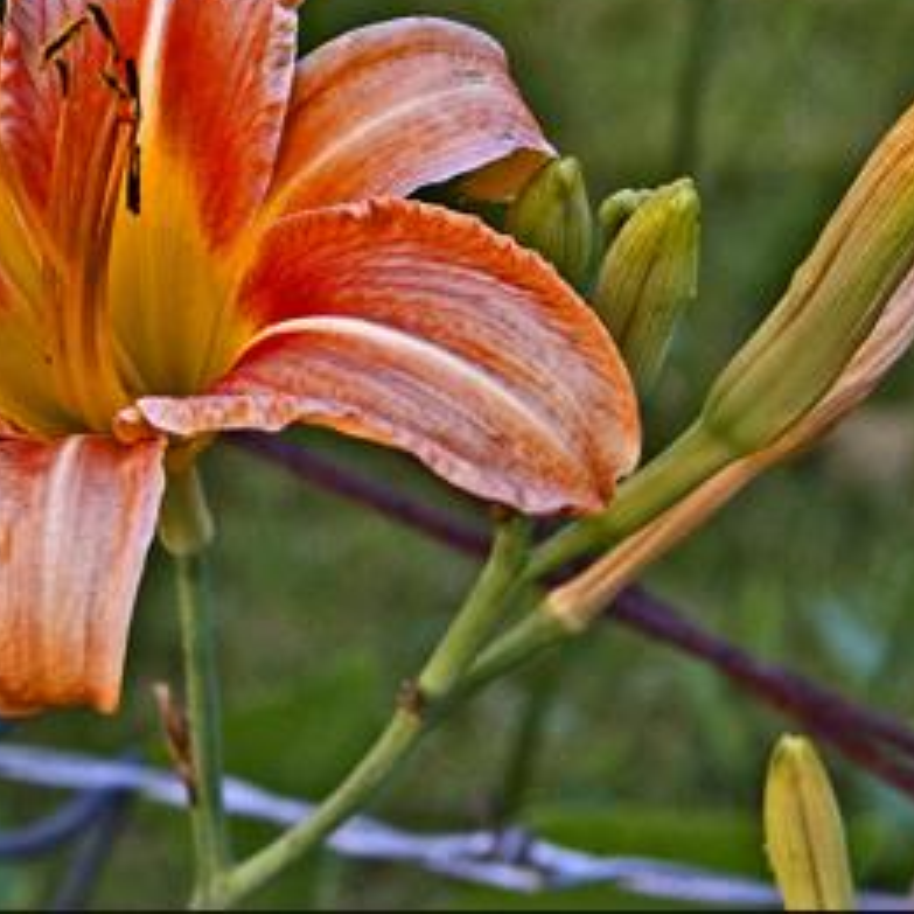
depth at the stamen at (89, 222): 35.4 cm.
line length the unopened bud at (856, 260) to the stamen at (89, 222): 7.9 cm.
